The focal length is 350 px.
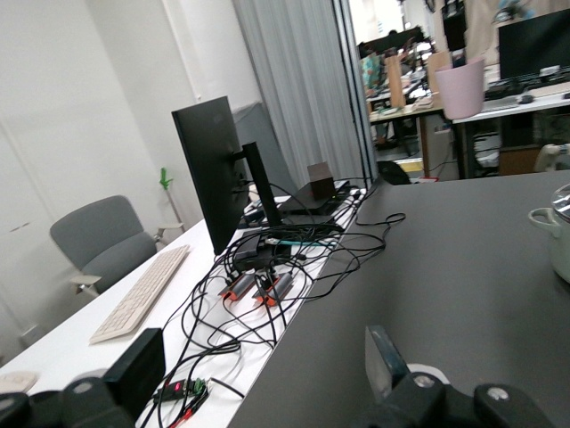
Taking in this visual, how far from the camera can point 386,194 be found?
1219 mm

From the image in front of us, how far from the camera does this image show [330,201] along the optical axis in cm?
119.8

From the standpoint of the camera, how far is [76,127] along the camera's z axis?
6.982 feet

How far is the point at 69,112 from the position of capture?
2.10 metres

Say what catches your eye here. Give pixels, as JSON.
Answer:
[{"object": "cup", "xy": [459, 88]}]

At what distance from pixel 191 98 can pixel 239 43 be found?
600 mm

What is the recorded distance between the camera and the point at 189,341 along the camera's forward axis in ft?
2.47

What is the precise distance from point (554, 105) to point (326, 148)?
135.6cm

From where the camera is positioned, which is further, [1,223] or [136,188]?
[136,188]

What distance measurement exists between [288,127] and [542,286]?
7.202 ft

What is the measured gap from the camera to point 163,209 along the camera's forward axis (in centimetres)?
265.8

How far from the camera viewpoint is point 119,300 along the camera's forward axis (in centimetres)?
101.7

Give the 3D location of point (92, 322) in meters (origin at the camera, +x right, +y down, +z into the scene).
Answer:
(-0.541, 0.289, 0.945)

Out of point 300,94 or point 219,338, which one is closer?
point 219,338

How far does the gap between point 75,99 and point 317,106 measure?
1571mm

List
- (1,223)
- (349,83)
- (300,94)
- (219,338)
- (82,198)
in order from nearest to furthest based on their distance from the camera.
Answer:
(219,338) → (349,83) → (1,223) → (82,198) → (300,94)

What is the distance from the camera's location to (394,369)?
4.54 inches

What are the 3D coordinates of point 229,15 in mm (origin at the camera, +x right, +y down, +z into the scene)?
(-407, -1400, 2375)
